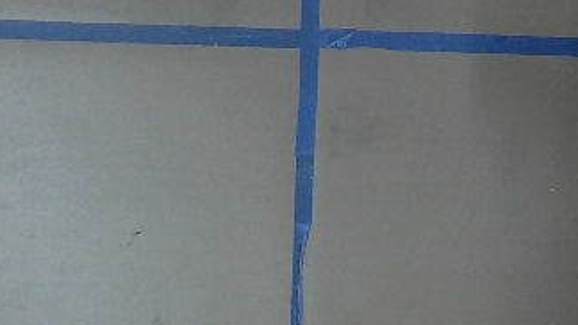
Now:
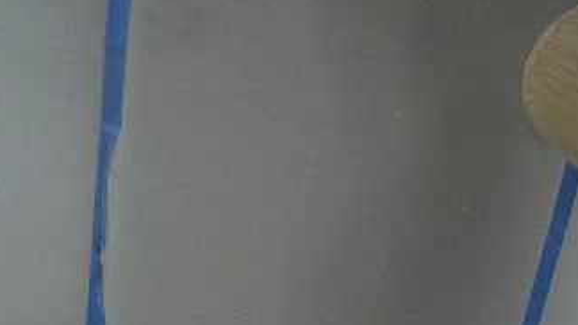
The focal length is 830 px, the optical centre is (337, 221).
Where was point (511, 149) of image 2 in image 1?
out of view
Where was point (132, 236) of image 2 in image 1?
[325, 321]
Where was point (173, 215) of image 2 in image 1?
[360, 299]
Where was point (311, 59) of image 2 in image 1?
[472, 150]
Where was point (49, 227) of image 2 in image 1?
[252, 319]
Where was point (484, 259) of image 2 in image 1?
out of view
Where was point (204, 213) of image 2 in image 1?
[386, 295]
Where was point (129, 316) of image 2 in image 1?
out of view
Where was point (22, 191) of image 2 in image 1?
[229, 289]
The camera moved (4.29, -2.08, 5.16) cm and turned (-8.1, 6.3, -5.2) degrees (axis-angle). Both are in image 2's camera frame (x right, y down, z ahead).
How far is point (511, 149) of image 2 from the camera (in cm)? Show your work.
Match in image 1: out of view, so can't triangulate
Depth by eye ~ 42.8 cm
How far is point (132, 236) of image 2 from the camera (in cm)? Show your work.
Match in image 1: (325, 321)
Lens distortion: small
With the camera's turn undone = (325, 321) rotated by (8.1, -6.3, 5.2) degrees = (230, 198)
Shift in x = 230 - 132 = 98 px
Pixels from centre = 230 - 337 = -107 px
Depth = (focal length * move right - pixels from centre * move ahead) / shift = (830 * 4.29 - (-107) * 5.16) / 98 = (3560.7 - (-552.12)) / 98 = 4112.82 / 98 = 42.0 cm
